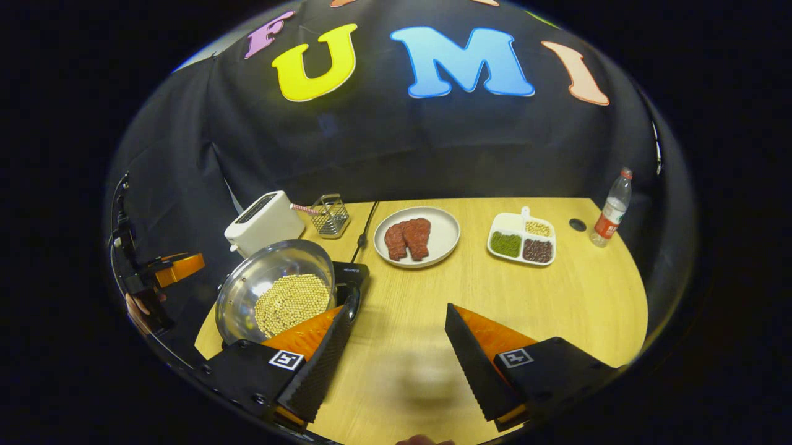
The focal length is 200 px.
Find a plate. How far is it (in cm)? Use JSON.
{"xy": [443, 232], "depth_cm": 47.3}
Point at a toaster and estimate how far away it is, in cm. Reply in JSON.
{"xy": [268, 224], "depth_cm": 46.2}
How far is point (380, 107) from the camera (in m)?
0.46
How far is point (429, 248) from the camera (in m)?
0.44
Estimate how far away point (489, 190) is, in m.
0.56
